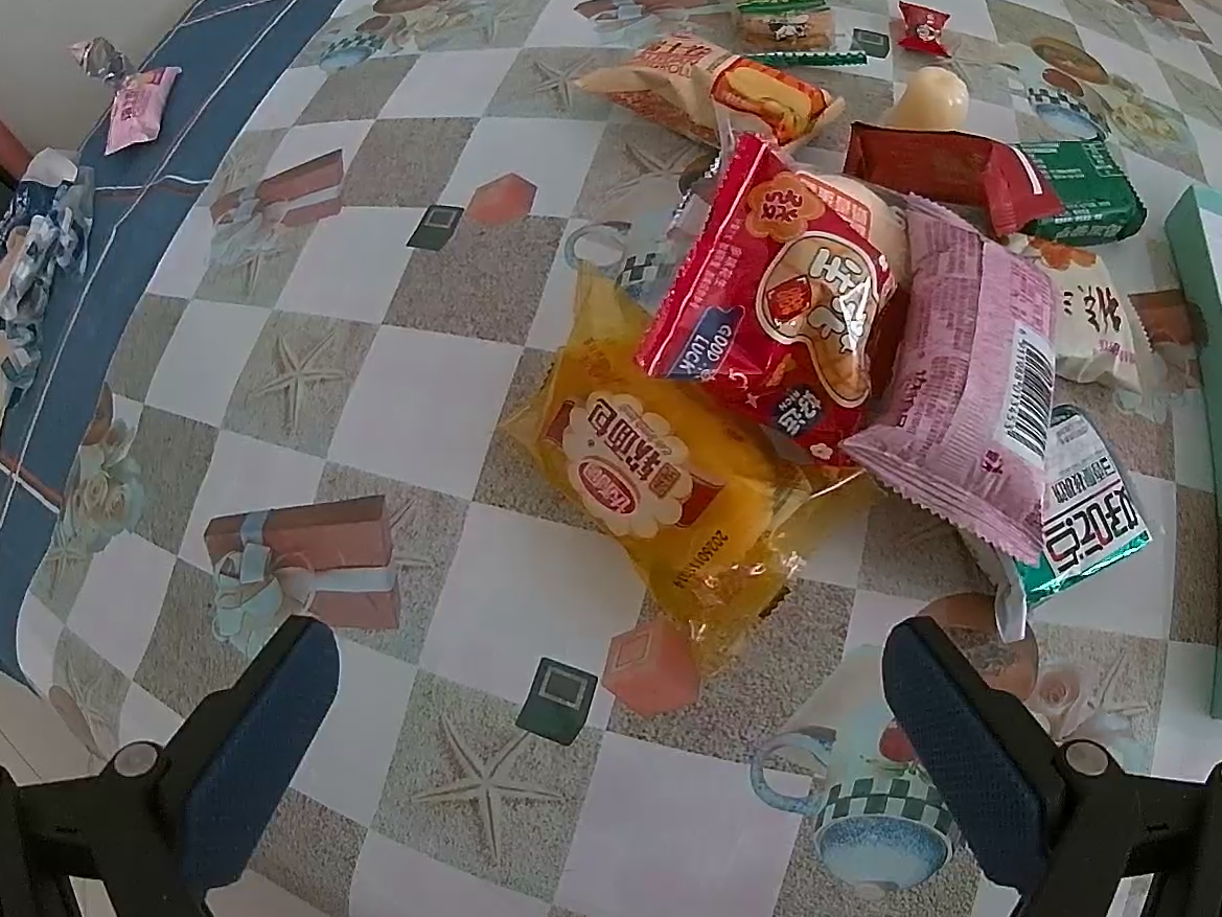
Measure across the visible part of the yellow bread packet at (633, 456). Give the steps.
Real size ≈ 9.0 cm
Endpoints: (542, 386), (790, 578)
Size in pixels = √((790 - 542)² + (578 - 386)²) = 314 px
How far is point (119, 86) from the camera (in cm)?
35.5
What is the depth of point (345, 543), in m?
0.223
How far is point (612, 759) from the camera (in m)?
0.182
